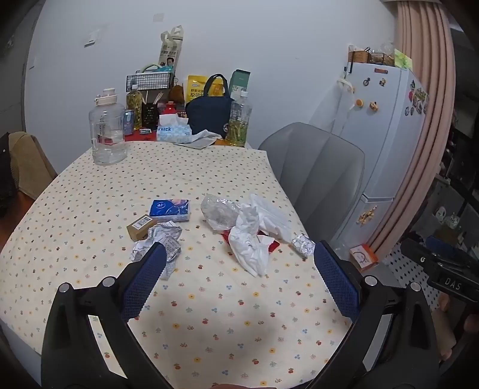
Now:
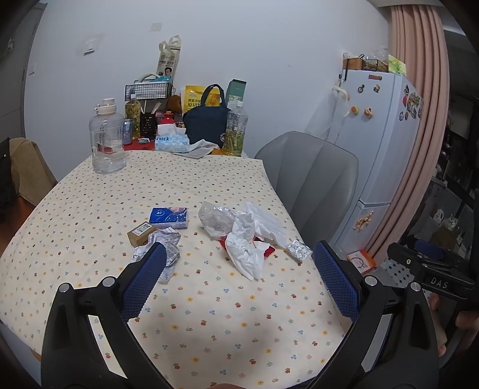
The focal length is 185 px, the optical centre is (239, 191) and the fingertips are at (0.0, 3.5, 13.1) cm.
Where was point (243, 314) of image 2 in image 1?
[247, 312]
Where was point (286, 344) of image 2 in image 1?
[290, 343]
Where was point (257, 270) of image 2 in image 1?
[261, 266]
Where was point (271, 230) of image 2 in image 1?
[276, 224]
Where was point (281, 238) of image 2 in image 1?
[286, 233]
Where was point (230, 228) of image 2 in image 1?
[234, 221]
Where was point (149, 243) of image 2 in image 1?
[149, 237]
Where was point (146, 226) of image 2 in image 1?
[146, 219]
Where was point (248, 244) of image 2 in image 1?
[252, 238]
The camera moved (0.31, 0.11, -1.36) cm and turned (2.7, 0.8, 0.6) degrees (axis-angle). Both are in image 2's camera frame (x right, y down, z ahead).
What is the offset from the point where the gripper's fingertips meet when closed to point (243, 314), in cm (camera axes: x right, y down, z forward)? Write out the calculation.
In image 1: (247, 312)
Lens distortion: too large to triangulate
Estimated depth ≈ 21.2 cm
Right of the camera ≈ 0.6 cm
Down from the camera ≈ 17.0 cm
From the fingertips = (right, down, depth) − fingertips = (0.6, 17.0, 21.2) − (0.0, 3.5, 13.1) = (0.6, 13.5, 8.1) cm
Would the fingertips close on that exact spot? no
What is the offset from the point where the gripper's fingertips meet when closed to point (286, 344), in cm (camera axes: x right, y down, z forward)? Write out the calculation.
In image 1: (290, 343)
Lens distortion: too large to triangulate
Estimated depth ≈ 17.4 cm
Right of the camera ≈ 6.2 cm
Down from the camera ≈ 20.2 cm
From the fingertips = (right, down, depth) − fingertips = (6.2, 20.2, 17.4) − (0.0, 3.5, 13.1) = (6.2, 16.7, 4.3) cm
Would the fingertips close on that exact spot? no
